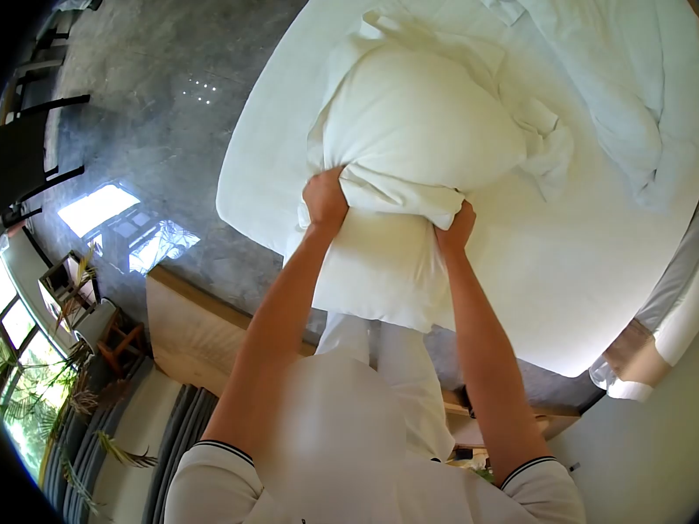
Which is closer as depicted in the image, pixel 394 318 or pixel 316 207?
pixel 316 207

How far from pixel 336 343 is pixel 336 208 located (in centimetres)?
38.5

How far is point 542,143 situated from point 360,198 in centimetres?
42.6

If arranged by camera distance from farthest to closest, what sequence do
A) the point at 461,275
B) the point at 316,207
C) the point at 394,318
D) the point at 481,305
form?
the point at 394,318
the point at 316,207
the point at 461,275
the point at 481,305

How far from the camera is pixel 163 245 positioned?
2.610 m

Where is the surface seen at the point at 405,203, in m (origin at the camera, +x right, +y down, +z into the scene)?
(0.092, -0.098, 0.431)

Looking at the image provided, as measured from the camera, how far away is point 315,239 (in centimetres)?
45.1

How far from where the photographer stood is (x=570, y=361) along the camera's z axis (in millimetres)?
931

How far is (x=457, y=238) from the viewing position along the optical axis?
47.3 centimetres

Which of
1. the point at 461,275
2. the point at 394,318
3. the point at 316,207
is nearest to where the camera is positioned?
the point at 461,275

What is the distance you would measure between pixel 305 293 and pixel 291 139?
0.337 meters

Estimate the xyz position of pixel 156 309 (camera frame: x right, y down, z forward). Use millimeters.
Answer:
(-1370, 334, 1506)

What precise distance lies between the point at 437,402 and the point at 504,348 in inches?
13.07

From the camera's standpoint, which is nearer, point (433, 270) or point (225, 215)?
point (433, 270)

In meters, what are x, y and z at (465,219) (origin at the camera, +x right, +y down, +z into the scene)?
(0.227, -0.084, 0.486)

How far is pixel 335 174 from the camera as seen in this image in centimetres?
47.3

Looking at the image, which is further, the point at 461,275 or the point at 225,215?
the point at 225,215

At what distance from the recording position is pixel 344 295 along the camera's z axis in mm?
583

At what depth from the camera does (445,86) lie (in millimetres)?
334

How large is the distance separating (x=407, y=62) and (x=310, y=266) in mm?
368

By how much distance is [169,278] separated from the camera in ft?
4.636

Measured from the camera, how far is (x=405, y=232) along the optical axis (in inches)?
19.45

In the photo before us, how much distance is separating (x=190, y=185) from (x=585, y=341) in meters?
2.127
